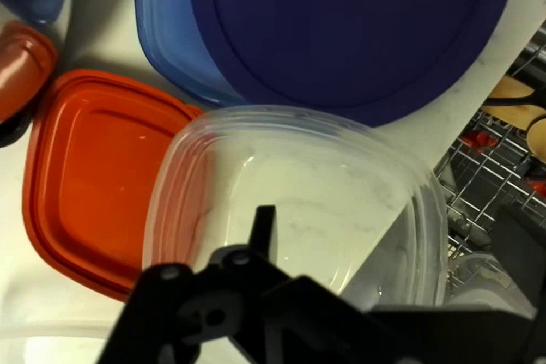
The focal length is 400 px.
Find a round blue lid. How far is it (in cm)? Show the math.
Position in the image: (352, 52)
Edges: (211, 55), (477, 55)
Size in the image = 477 - 211 = 266 px
True size: about 16.1 cm
Distance from the camera = focal length * true size / size in the image = 400 * 16.1 / 266 = 24.2 cm
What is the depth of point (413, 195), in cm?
24.4
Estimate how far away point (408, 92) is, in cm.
23.4
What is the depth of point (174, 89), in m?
0.294
